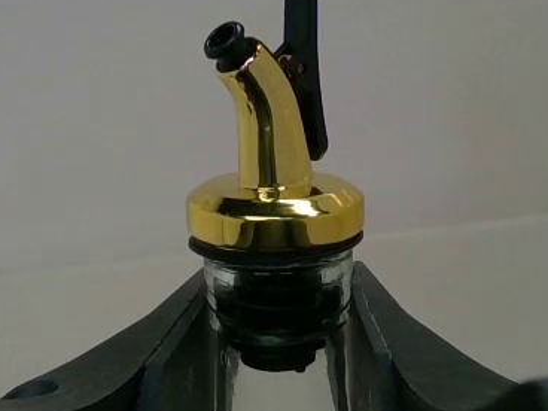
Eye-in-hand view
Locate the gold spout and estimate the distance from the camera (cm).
(274, 212), 10.5 cm

